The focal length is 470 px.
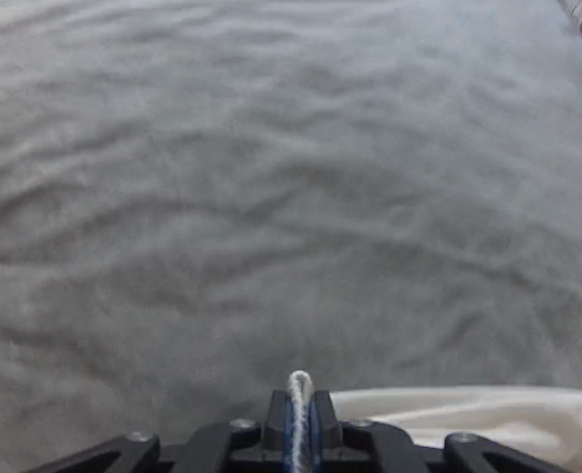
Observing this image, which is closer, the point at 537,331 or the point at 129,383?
the point at 129,383

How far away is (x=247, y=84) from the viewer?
12.82 inches

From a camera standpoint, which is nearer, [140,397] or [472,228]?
[140,397]

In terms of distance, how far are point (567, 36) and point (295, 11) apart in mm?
585

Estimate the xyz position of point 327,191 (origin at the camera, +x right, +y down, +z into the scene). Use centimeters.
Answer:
(2.0, -2.5, 26.0)

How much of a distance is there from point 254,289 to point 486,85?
34.9cm

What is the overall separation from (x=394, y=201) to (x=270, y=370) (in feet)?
0.433

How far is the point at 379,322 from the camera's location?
0.205m

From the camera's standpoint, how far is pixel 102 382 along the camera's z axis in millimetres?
162

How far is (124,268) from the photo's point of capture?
0.199m

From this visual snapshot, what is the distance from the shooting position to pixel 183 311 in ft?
0.622

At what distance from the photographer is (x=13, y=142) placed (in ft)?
0.801

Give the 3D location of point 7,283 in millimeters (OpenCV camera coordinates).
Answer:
(-126, 18, 184)

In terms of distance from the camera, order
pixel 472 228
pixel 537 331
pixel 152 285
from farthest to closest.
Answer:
1. pixel 472 228
2. pixel 537 331
3. pixel 152 285

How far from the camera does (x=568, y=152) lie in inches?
14.75

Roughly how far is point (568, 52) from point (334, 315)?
0.697 meters

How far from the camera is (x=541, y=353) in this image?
21.1 cm

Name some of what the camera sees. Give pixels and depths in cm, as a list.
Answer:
- grey bed cover [272,128]: 29.2 cm
